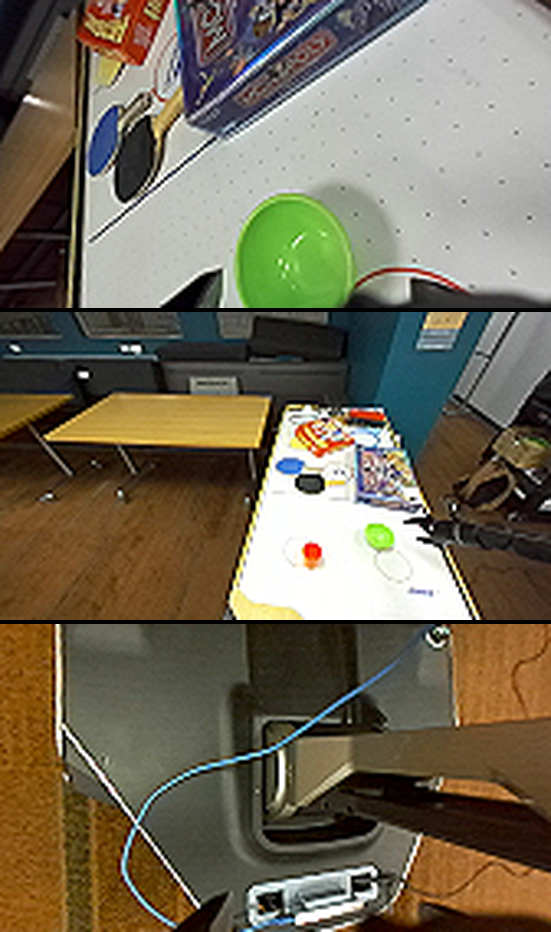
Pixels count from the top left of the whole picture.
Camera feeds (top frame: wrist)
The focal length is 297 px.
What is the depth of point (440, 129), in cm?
23.2
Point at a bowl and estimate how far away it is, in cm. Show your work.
Position in the image: (293, 254)
Edges: (237, 250), (349, 250)
Size in pixels = 349 - 237 = 112 px
Real size: about 10.0 cm
Depth = focal length * real size / size in pixels = 297 * 10.0 / 112 = 26.5 cm
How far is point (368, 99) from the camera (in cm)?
27.9
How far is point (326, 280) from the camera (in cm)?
26.1
